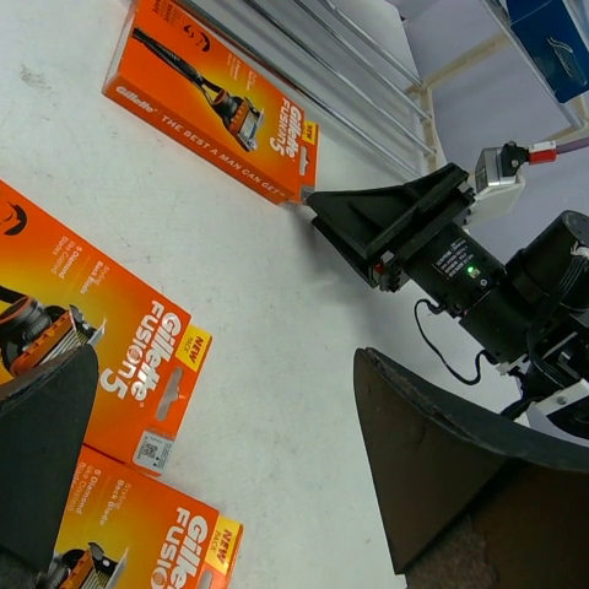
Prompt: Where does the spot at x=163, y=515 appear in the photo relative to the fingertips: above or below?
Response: Below.

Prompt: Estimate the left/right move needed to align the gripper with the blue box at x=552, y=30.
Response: 235 mm to the right.

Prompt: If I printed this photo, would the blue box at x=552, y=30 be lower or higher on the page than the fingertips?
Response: Higher.

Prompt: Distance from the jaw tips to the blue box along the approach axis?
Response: 309 mm.

